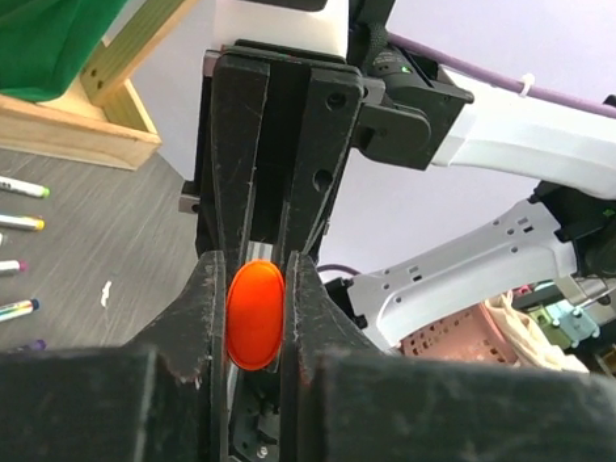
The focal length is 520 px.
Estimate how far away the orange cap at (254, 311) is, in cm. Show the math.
True size ≈ 2.7 cm
Edge pixels: (252, 370), (256, 259)
Apparent size = √((256 - 252)² + (370 - 259)²) = 111 px
Depth = focal length · true size / apparent size = 520 · 2.7 / 111 = 12.6 cm
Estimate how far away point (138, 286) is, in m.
0.515
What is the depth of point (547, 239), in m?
0.429
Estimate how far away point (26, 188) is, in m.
0.468
